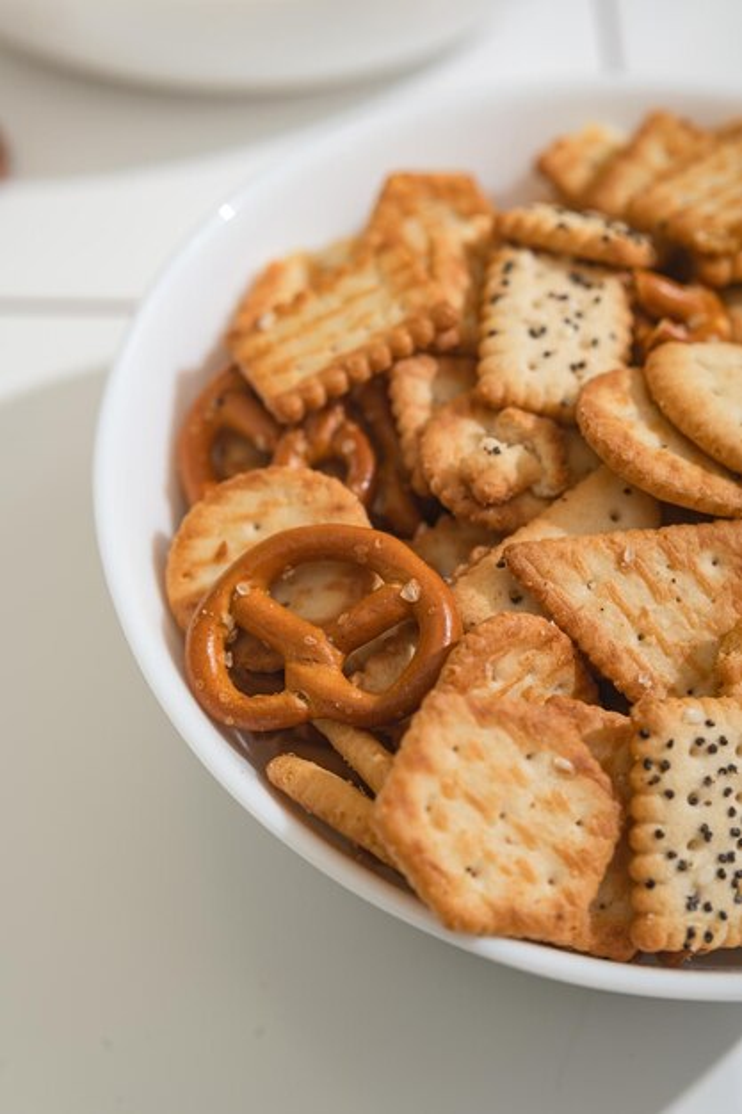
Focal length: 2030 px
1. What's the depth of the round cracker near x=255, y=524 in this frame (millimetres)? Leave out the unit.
375
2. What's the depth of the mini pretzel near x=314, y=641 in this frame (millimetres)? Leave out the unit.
350
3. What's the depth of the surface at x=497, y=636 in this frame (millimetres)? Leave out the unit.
341
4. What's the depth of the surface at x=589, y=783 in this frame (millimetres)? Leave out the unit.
331
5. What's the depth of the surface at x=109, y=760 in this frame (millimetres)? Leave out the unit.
393
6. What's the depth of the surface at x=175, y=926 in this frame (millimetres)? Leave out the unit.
370
